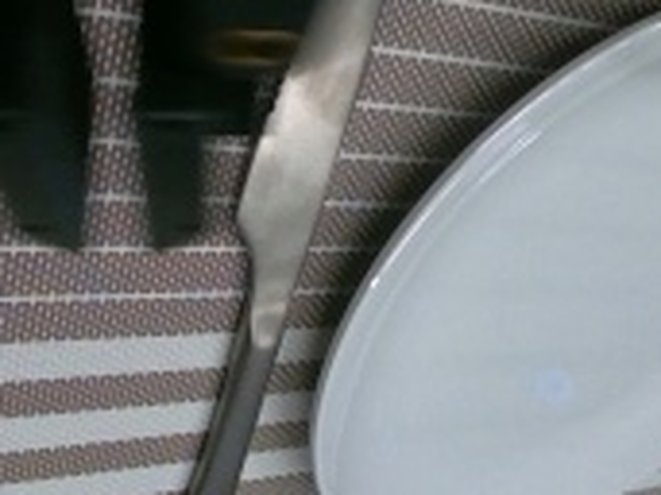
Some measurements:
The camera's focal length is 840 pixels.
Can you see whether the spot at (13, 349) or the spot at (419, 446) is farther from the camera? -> the spot at (419, 446)
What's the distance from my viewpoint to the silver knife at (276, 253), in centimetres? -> 19.4 cm
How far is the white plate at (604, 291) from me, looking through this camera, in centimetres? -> 27.1 cm
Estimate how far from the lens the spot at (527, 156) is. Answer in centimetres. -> 21.0 cm
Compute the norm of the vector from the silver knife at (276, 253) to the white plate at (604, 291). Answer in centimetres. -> 12.2 cm
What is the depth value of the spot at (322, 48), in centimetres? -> 16.7 cm
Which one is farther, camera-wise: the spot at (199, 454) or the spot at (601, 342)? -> the spot at (601, 342)
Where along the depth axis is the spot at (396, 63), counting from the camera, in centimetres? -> 18.5 cm
